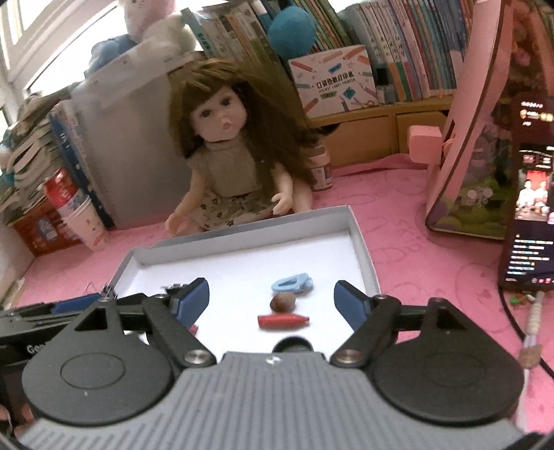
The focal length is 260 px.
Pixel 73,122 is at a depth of 0.362m.
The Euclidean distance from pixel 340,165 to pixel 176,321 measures 0.360m.
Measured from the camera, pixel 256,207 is 0.352m away.
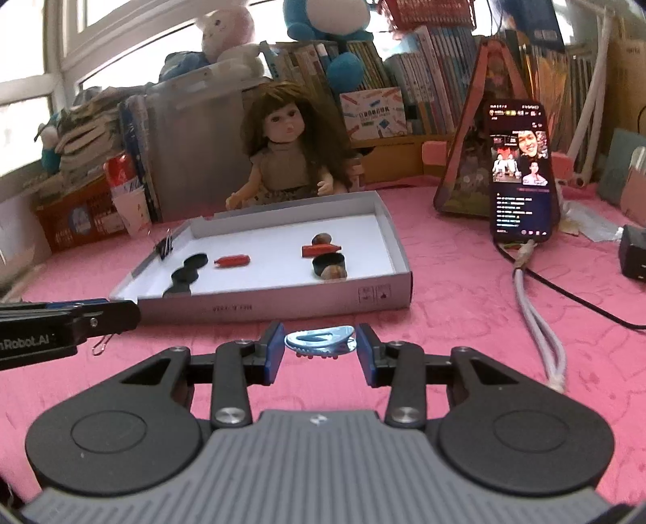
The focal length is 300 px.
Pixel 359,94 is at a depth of 0.497m.
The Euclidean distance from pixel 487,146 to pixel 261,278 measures 0.303m.
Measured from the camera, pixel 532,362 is 0.163m away.
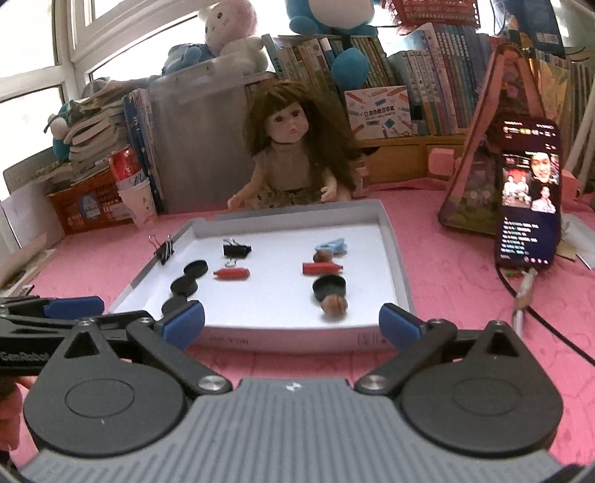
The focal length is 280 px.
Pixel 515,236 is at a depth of 0.235m.
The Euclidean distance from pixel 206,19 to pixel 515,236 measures 0.783m.
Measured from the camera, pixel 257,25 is 0.487m away.
